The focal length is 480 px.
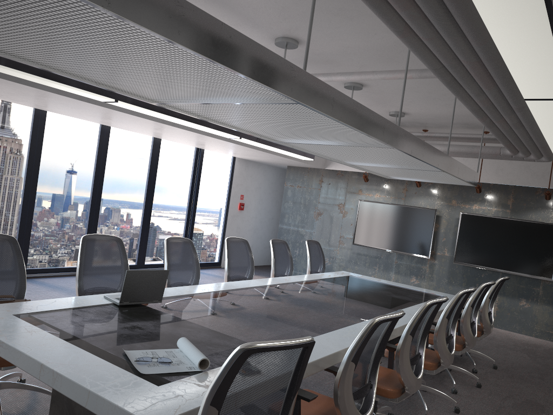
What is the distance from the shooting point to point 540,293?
26.6ft

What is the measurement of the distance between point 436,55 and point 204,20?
5.79 feet

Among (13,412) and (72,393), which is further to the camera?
(13,412)

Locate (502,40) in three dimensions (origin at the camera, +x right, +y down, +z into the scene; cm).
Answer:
(91, -67, 192)

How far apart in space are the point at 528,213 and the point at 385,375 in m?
5.87

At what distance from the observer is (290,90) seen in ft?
9.11

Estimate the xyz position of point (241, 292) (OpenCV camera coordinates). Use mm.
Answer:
(-346, 839, 4754)

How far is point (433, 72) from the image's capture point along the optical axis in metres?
3.56

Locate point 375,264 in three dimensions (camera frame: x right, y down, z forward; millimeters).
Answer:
(2016, 1166, 9797)

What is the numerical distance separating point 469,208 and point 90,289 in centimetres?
701

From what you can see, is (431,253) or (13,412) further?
(431,253)

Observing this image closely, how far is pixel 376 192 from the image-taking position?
389 inches

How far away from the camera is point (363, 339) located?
2567mm

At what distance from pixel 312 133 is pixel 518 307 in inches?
242

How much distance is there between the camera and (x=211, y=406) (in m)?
1.82

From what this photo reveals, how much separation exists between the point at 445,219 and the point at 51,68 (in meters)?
7.71

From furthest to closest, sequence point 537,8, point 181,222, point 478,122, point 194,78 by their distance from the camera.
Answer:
point 181,222 → point 478,122 → point 194,78 → point 537,8

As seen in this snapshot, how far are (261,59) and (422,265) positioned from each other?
756 cm

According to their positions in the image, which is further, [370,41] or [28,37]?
[370,41]

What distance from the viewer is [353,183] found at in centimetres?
1018

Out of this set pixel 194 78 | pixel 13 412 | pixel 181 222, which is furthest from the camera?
pixel 181 222

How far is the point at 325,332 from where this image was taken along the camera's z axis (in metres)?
3.66

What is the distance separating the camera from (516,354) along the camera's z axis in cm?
681
